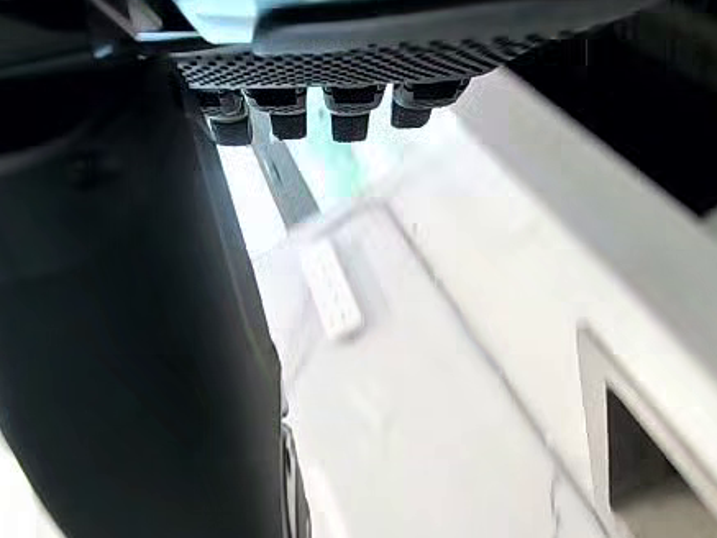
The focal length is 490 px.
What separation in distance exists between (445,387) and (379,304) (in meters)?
0.19

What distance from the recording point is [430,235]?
3.023 feet

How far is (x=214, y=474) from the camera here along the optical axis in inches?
2.39

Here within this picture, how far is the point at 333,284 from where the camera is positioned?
36.33 inches

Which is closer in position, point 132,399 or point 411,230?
point 132,399

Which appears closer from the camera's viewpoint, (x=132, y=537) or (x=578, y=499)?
(x=132, y=537)

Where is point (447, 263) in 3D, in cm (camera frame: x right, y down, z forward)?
(15.1, -1.2, 87.9)

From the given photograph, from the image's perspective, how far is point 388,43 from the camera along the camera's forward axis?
5.6cm

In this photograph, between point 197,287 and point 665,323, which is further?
point 665,323

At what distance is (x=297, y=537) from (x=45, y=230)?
6.4 centimetres

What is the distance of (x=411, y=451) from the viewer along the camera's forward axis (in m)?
0.75

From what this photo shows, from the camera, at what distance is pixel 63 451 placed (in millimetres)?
52

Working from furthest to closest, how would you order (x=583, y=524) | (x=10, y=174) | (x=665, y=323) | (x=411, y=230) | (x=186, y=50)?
(x=411, y=230), (x=583, y=524), (x=665, y=323), (x=186, y=50), (x=10, y=174)

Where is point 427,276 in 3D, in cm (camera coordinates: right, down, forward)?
(11.8, 1.1, 88.1)

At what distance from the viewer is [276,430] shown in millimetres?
72

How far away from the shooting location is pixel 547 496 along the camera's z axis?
2.194 ft

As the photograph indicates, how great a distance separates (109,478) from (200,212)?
0.104 ft

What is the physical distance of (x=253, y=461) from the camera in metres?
0.07

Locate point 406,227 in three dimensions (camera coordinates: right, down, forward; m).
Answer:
(0.089, -0.081, 0.953)

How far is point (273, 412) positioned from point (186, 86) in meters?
0.05

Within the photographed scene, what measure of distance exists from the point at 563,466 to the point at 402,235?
446 mm

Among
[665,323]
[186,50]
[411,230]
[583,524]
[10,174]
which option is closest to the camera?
[10,174]

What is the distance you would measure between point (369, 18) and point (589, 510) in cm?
72.5
